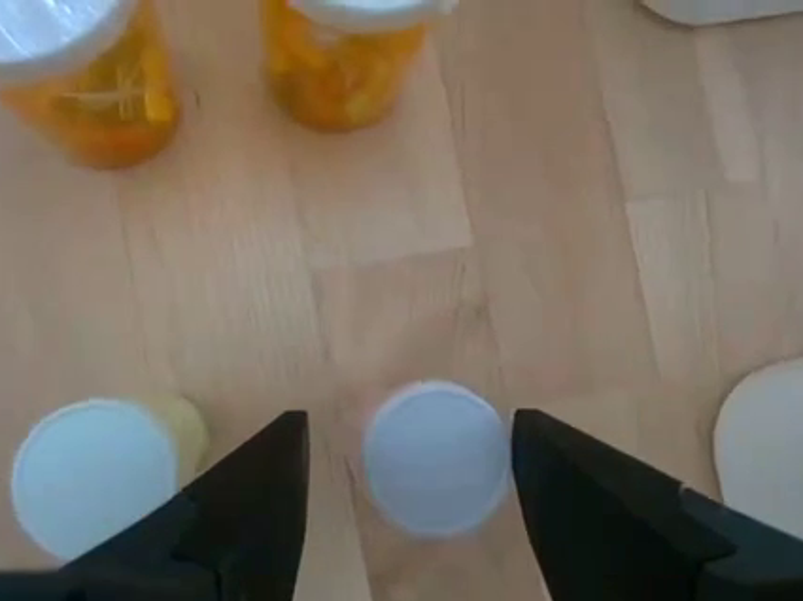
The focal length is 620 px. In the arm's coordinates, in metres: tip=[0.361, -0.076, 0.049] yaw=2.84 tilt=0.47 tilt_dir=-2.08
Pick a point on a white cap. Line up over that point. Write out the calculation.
White cap: at (439, 456)
Spot straight below the gripper: (422, 444)
Error right in the image ≈ 0.002 m
Error up in the image ≈ -0.002 m
Image right, in the arm's axes = (cos(yaw), sin(yaw)) = (cos(2.84), sin(2.84)) = (-0.955, 0.297)
Image up, in the arm's axes = (-sin(yaw), cos(yaw)) = (-0.297, -0.955)
Move = error right * image right + error up * image up = 0.002 * (-0.955, 0.297) + (-0.002) * (-0.297, -0.955) = (-0.001, 0.003) m
Goal = tip + move = (0.361, -0.076) + (-0.001, 0.003) = (0.360, -0.073) m
Distance to move = sqrt((-0.001)^2 + 0.003^2) = 0.003 m
Lined up before the move (within 0.02 m)? 0.003 < 0.02, so yes
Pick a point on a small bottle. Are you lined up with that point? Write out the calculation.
Small bottle: at (342, 44)
Spot straight below the gripper: (422, 444)
Error right in the image ≈ -0.015 m
Error up in the image ≈ 0.078 m
Image right, in the arm's axes = (cos(yaw), sin(yaw)) = (cos(2.84), sin(2.84)) = (-0.955, 0.297)
Image up, in the arm's axes = (-sin(yaw), cos(yaw)) = (-0.297, -0.955)
Move = error right * image right + error up * image up = -0.015 * (-0.955, 0.297) + 0.078 * (-0.297, -0.955) = (-0.009, -0.079) m
Goal = tip + move = (0.361, -0.076) + (-0.009, -0.079) = (0.352, -0.155) m
Distance to move = sqrt((-0.009)^2 + (-0.079)^2) = 0.080 m
Lined up (within 0.02 m)? 0.080 >= 0.02, so no
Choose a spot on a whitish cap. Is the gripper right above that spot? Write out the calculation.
Whitish cap: at (17, 38)
Spot straight below the gripper: (422, 444)
Error right in the image ≈ -0.067 m
Error up in the image ≈ 0.065 m
Image right, in the arm's axes = (cos(yaw), sin(yaw)) = (cos(2.84), sin(2.84)) = (-0.955, 0.297)
Image up, in the arm's axes = (-sin(yaw), cos(yaw)) = (-0.297, -0.955)
Move = error right * image right + error up * image up = -0.067 * (-0.955, 0.297) + 0.065 * (-0.297, -0.955) = (0.045, -0.082) m
Goal = tip + move = (0.361, -0.076) + (0.045, -0.082) = (0.406, -0.158) m
Distance to move = sqrt(0.045^2 + (-0.082)^2) = 0.094 m
Lined up (within 0.02 m)? 0.094 >= 0.02, so no
